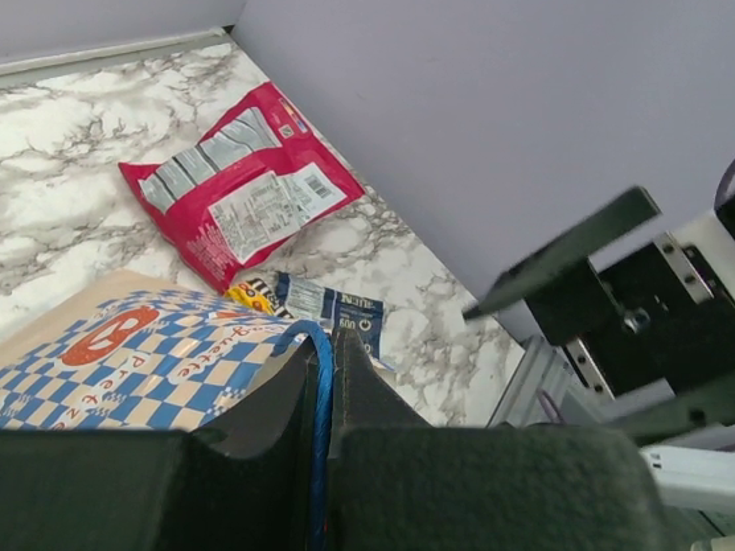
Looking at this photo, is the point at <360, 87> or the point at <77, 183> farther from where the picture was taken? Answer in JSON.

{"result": "point at <360, 87>"}

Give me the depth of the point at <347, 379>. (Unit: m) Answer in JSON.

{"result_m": 0.101}

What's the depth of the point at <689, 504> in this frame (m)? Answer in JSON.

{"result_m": 0.522}

